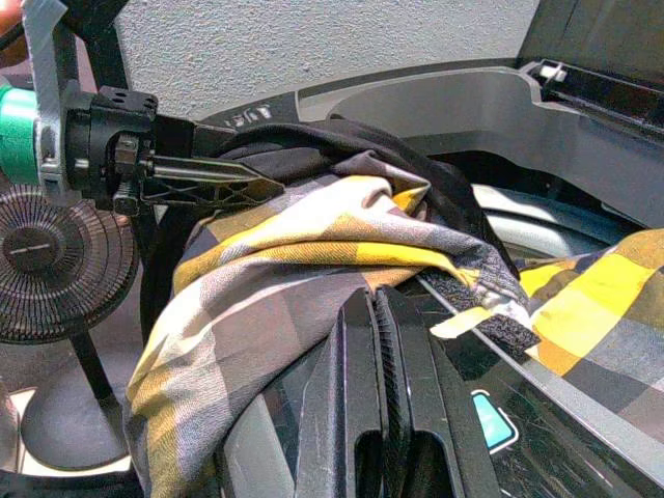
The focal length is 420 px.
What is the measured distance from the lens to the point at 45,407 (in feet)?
2.825

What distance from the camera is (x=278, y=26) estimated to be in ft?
1.704

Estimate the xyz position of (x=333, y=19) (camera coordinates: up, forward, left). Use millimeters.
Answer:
(289, 541, -2)

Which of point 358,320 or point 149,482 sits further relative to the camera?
point 149,482

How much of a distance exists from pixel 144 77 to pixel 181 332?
1.360 feet

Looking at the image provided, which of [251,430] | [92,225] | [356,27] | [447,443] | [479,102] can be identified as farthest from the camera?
[92,225]

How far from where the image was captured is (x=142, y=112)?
0.209 metres

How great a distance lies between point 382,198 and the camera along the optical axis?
21.0 centimetres

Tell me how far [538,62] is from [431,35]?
214 mm

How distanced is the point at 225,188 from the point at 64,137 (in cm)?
7.6

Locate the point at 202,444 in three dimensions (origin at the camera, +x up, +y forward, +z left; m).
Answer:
(-0.074, 0.153, 0.047)

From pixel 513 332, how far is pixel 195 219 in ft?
0.525

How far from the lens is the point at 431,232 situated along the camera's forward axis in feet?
0.578

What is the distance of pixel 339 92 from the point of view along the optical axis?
1.304 ft

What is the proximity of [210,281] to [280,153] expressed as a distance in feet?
0.284

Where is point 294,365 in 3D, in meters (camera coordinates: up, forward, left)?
(-0.046, 0.158, 0.014)

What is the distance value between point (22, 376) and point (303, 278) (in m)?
1.030

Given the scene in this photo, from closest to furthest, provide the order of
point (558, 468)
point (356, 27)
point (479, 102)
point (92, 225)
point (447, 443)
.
point (447, 443), point (558, 468), point (479, 102), point (356, 27), point (92, 225)

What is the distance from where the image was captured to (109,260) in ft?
2.340

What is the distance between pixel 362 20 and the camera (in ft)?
1.824

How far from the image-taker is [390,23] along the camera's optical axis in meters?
0.572

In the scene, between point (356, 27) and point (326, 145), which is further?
point (356, 27)

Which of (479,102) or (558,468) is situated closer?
(558,468)
